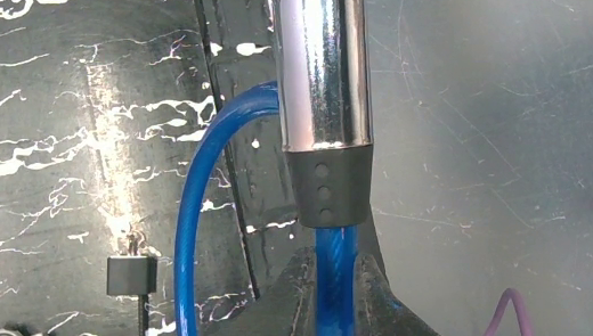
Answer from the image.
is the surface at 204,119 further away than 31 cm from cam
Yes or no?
yes

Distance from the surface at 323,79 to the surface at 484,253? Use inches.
~15.7 in

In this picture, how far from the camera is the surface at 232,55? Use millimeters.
~473 mm

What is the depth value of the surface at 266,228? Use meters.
~0.447 m

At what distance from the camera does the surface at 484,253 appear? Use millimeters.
~463 mm

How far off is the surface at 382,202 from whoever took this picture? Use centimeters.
~46.0 cm

